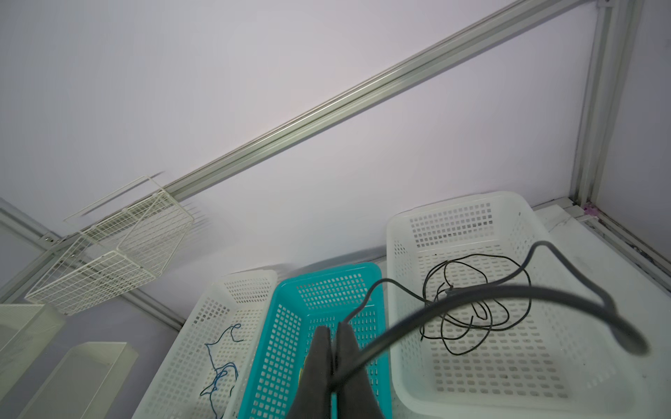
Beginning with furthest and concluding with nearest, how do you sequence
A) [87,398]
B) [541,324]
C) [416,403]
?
[87,398]
[541,324]
[416,403]

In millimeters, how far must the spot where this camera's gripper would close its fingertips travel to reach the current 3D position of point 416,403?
311

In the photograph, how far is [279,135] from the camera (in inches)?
16.86

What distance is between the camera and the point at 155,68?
0.38m

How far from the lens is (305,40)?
364 mm

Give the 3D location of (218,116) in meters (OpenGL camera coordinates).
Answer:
(-0.204, 0.146, -0.427)

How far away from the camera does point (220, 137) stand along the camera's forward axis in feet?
1.47

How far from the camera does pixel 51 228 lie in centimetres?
57.7

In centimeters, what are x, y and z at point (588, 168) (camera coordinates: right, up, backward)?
(51.6, 6.4, -47.2)

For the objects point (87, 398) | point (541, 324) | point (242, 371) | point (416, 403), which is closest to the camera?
point (416, 403)

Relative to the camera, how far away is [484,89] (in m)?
0.41

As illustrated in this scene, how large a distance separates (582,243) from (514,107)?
27.5 centimetres

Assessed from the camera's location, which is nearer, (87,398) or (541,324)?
(541,324)

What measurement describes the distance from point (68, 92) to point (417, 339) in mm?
733

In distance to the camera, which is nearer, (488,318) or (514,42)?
(514,42)

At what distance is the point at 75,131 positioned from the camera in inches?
17.29

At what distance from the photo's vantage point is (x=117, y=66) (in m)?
0.38

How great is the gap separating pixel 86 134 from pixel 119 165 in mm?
68

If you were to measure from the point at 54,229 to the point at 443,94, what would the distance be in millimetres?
924

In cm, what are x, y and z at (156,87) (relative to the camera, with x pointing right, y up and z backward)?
(-29.6, 18.2, -39.8)

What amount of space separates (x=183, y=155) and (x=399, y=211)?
47.6 cm

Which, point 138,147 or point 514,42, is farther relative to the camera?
point 138,147

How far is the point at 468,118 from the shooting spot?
436 millimetres

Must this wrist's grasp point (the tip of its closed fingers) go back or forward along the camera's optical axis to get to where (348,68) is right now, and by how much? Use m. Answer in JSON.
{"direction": "forward", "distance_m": 0.293}

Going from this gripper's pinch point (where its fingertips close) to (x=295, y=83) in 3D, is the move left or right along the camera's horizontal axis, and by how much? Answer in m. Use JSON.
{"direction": "left", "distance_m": 0.059}

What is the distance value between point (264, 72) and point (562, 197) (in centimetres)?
68.3

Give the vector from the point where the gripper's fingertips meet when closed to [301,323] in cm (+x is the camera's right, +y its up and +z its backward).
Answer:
(-7.3, -22.5, -48.0)
